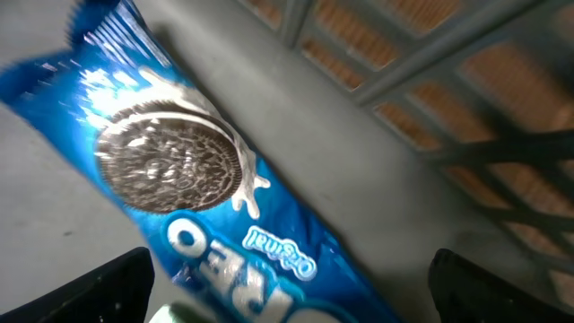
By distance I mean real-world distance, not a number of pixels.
<question>how far away is the point at (147,282) from the point at (361,233)
Round it.</question>
<answer>0.09 metres</answer>
<question>Straight-line distance, the point at (179,283) to the point at (457,295)? Round it.</question>
<answer>0.09 metres</answer>
<question>I want to know how far the point at (361,233) is from the camera. Round it.</question>
<answer>0.13 metres</answer>
